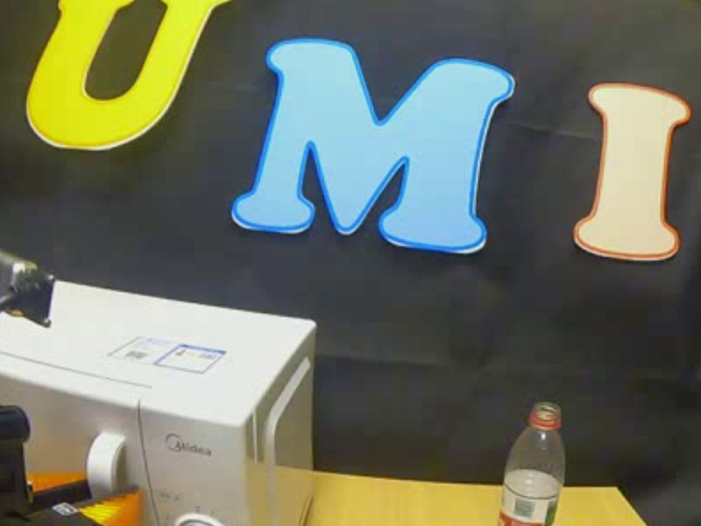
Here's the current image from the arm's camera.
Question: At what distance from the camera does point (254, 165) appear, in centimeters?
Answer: 76.9cm.

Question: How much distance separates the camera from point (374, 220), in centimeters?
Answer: 76.0cm.

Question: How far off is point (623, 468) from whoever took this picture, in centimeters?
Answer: 72.4cm.

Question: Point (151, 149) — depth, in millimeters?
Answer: 775mm.

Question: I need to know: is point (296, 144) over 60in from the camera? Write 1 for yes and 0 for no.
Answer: 0

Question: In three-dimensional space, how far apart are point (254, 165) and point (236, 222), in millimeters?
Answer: 87mm.

